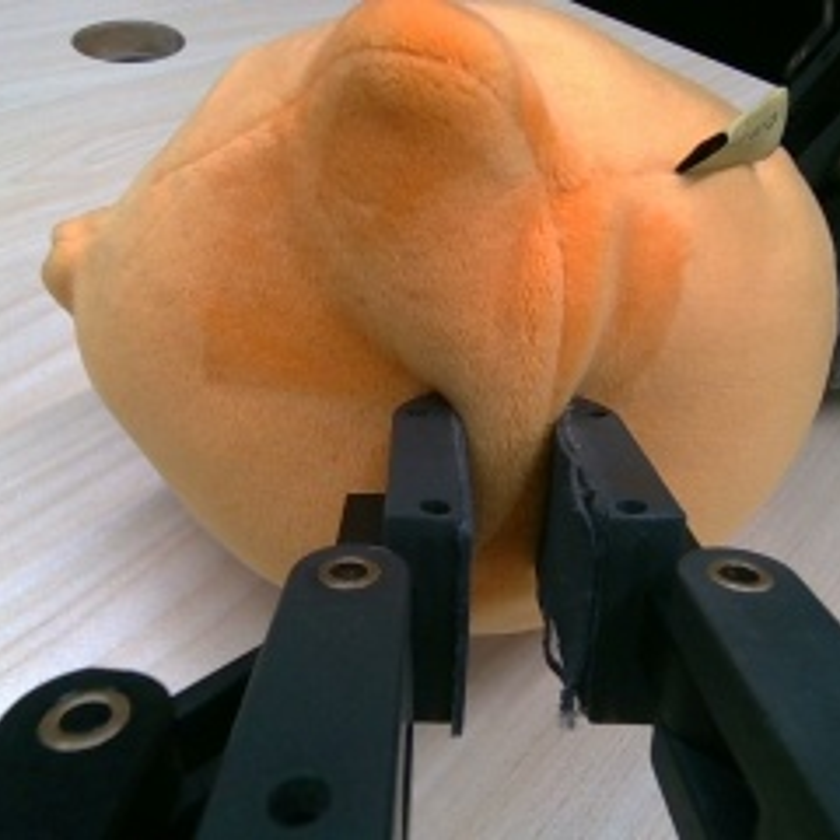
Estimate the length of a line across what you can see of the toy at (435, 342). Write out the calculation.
True size: about 9.6 cm
Endpoints: (222, 536), (710, 94)
Size in the image = sqrt((710 - 222)^2 + (536 - 94)^2) = 658 px
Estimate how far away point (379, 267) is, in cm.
8.8
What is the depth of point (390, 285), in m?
0.09
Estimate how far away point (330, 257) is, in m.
0.09
